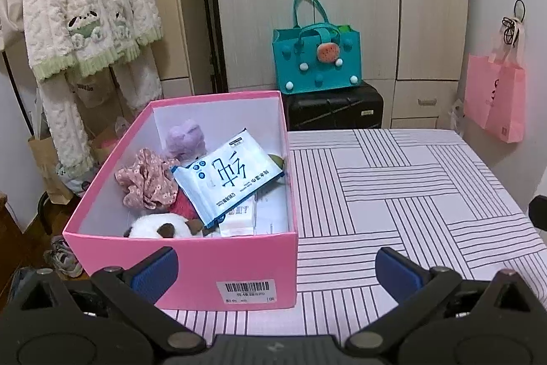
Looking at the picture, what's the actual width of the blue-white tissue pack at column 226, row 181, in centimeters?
Maybe 6.9 centimeters.

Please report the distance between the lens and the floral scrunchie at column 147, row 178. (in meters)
0.334 meters, roughly.

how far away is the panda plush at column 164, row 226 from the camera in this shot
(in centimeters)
I'd estimate 27.2 centimeters.

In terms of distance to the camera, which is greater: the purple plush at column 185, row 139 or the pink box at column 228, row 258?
The farther one is the purple plush.

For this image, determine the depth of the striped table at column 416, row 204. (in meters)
Somewhere near 0.385 meters.

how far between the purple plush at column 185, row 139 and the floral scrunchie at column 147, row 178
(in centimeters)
Roughly 7.8 centimeters.

